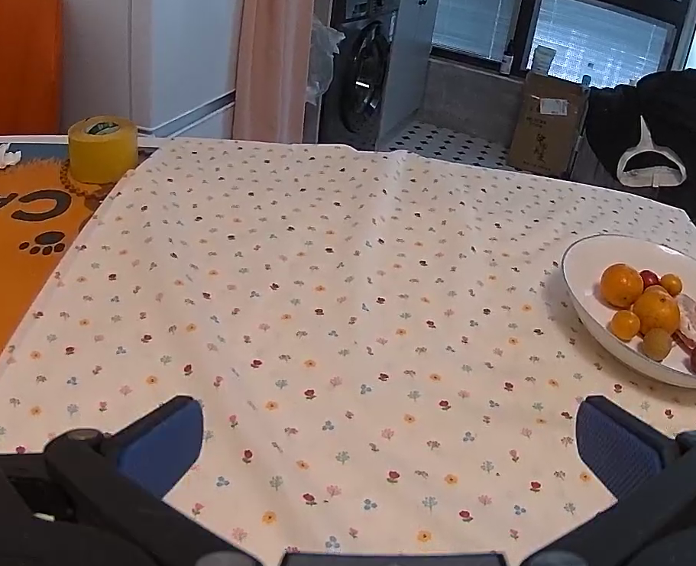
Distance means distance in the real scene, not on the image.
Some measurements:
Query: Next, the distance between the spot at column 556, row 112 and the spot at column 115, row 356. Don't use digits.
Result: two hundred fifty centimetres
Query: Guess how far the spot at column 115, row 356 is from the lens. Don't use digits.
Result: thirty-six centimetres
Query: Straight-line distance, the spot at column 408, row 69 to the spot at column 233, row 357? Don't use digits.
Result: two hundred forty-four centimetres
Query: Tell me which of the spot at column 1, row 21 and the spot at column 233, row 357 sits nearer to the lens.
Result: the spot at column 233, row 357
Query: Which sits in front relative to the camera, the spot at column 556, row 112 or the spot at column 315, row 52?
Result: the spot at column 315, row 52
Query: Camera-to-spot at column 408, row 69 range? Don't use digits.
Result: two hundred fifty-five centimetres
